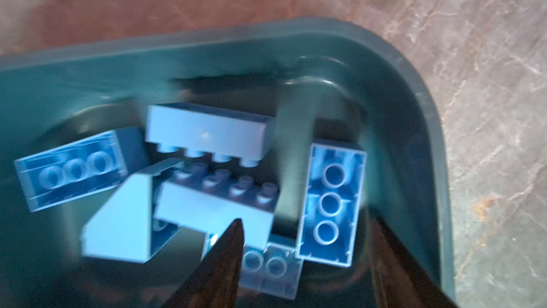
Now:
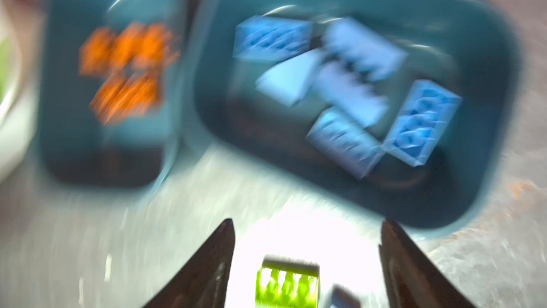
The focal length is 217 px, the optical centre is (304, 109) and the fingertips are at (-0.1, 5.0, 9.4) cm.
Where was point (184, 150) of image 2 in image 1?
out of view
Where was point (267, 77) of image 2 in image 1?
[90, 239]
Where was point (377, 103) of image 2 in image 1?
[267, 199]
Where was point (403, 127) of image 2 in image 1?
[315, 214]
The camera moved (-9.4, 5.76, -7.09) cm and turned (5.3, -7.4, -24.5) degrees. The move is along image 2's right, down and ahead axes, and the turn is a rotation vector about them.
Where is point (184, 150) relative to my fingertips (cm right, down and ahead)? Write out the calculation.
Same point in image 1: out of view, so can't triangulate
Depth by eye ≈ 21.5 cm
Right of the camera ≈ -11.9 cm
Down from the camera ≈ 3.8 cm
From the fingertips = (right, down, depth) − fingertips = (-11.9, 3.8, 21.5) − (-0.1, 5.0, 9.4) = (-11.8, -1.2, 12.1) cm
Between the fingers? no
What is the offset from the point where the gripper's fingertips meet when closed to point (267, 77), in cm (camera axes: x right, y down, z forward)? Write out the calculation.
Same point in image 1: (90, 239)
Lens distortion: small
Corrected for the turn = (90, 239) rotated by (-5.3, 7.4, 24.5) degrees = (98, 160)
Disparity in x = 98 − 267 = -169 px
Pixels from centre = 98 − 304 = -206 px
Depth = (focal length × move right − pixels from centre × move ahead) / disparity = (217 × (-9.4) − (-206) × (-7.09)) / (-169) = (-2039.8 − 1460.54) / (-169) = -3500.34 / (-169) = 20.7 cm
Right of the camera ≈ -3.5 cm
Down from the camera ≈ -2.8 cm
From the fingertips = (right, down, depth) − fingertips = (-3.5, -2.8, 20.7) − (-0.1, 5.0, 9.4) = (-3.4, -7.8, 11.3) cm
Between the fingers? no
